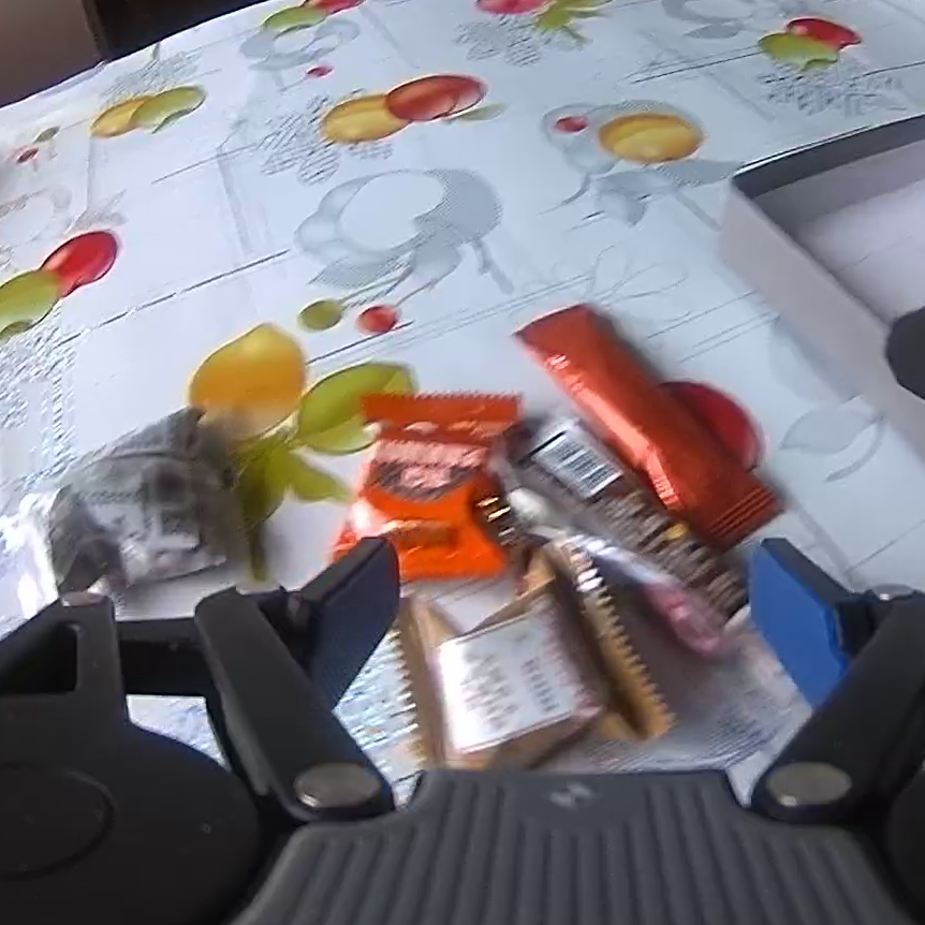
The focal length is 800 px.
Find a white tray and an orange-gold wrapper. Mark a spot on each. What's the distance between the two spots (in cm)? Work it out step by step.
White tray: at (866, 228), depth ≈ 36.2 cm
Orange-gold wrapper: at (616, 393), depth ≈ 28.8 cm
Difference in the image plane ≈ 14.7 cm
Depth difference = 36.2 − 28.8 = 7.4 cm
Total distance = √(difference in the image plane² + depth difference²) = √(14.7² + 7.4²) = 16.5 cm
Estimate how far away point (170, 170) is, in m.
0.435
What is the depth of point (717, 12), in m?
0.555
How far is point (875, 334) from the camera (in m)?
0.266
